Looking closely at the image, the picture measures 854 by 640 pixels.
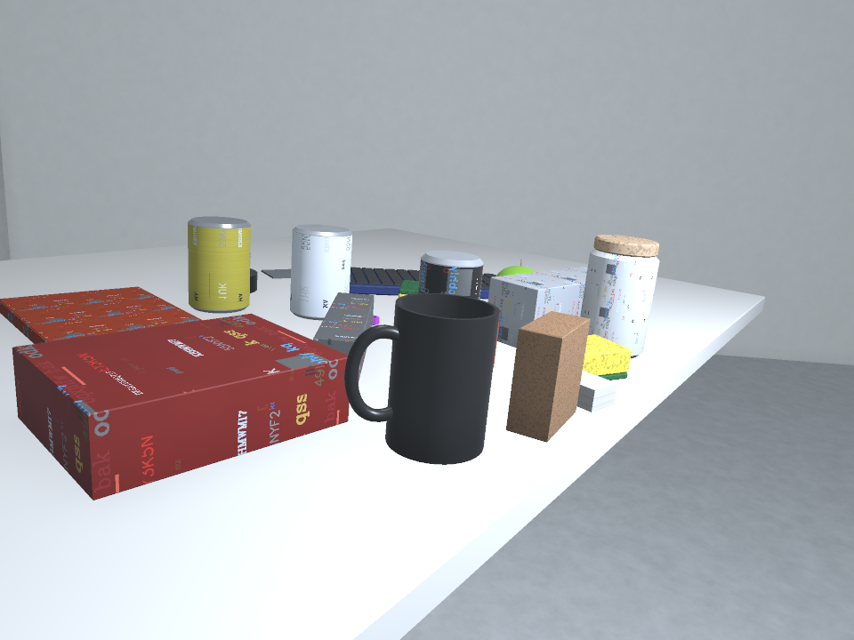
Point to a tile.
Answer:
(277, 273)

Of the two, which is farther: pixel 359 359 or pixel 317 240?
pixel 317 240

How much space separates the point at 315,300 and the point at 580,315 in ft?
1.061

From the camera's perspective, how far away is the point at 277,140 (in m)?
3.723

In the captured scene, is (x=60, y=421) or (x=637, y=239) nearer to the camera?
(x=60, y=421)

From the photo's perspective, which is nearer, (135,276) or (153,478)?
(153,478)

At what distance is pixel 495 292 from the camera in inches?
30.67

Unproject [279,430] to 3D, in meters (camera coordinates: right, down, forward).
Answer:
(-0.108, 0.081, 0.479)

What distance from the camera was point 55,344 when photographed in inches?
18.99

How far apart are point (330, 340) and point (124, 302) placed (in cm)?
30.8

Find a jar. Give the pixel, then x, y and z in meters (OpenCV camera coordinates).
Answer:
[621,289], at (0.218, -0.034, 0.733)

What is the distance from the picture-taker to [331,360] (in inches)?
19.70

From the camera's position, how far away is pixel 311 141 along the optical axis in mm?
3729

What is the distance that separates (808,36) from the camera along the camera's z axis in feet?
11.908

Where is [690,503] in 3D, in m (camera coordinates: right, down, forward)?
(0.917, 0.639, 2.267)

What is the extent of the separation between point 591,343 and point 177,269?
0.657 meters

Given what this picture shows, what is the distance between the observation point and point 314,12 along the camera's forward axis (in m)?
3.551

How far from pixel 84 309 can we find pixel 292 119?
3.209m

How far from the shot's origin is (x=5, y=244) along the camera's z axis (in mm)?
3820
